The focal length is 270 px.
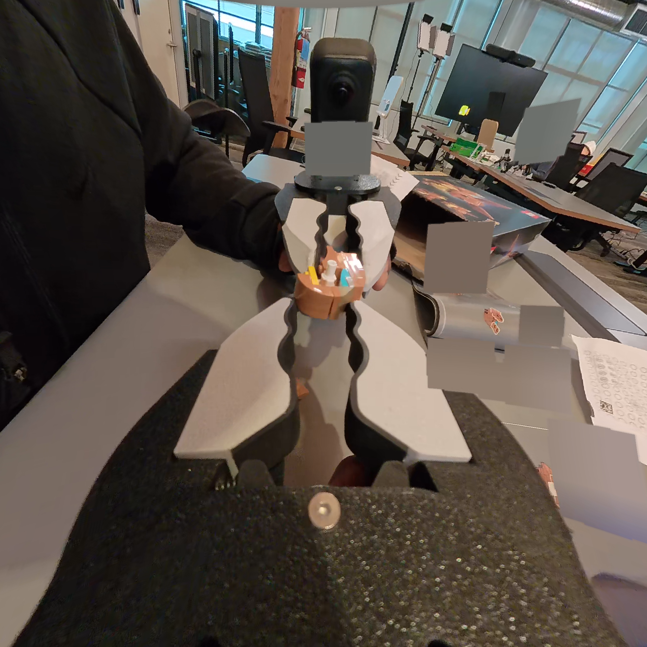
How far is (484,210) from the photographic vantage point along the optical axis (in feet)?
1.49

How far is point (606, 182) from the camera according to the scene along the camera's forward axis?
235.7 cm

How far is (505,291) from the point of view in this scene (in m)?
0.42

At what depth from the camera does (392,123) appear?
3.94 metres

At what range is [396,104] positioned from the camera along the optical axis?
4269 millimetres

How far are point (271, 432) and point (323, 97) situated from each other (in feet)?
0.75

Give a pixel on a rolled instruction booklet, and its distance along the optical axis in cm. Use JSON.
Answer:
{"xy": [469, 318], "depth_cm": 28.1}

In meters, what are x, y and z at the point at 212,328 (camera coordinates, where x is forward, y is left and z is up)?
(0.243, 0.100, -0.005)

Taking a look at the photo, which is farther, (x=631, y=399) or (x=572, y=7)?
(x=572, y=7)

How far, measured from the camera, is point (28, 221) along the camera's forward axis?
15.5cm

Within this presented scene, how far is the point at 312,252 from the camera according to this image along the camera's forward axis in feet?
0.51

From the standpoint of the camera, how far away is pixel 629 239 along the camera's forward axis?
176.90 inches

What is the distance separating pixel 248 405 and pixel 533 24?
7.94 m

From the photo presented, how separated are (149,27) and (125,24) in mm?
3738

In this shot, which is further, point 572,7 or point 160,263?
point 572,7

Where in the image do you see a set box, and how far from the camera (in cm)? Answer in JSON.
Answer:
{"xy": [472, 206], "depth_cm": 46.1}

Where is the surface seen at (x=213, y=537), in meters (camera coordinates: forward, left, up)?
(0.046, 0.019, -0.036)

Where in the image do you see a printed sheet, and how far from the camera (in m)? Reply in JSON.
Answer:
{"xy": [616, 385], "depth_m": 0.283}

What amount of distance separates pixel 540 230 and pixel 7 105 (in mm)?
671

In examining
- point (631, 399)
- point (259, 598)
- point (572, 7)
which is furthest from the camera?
point (572, 7)
